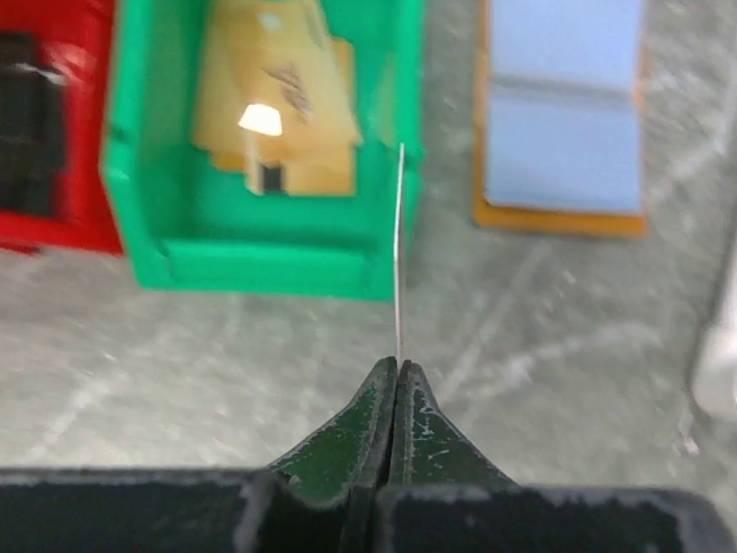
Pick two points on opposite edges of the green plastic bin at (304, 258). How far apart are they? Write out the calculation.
True size ≈ 12.3 cm
Opposite edges: (106, 131), (420, 142)
Size in pixels = √((420 − 106)² + (142 − 131)²) = 314 px
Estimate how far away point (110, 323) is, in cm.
28.8
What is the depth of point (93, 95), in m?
0.26
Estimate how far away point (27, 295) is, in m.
0.28
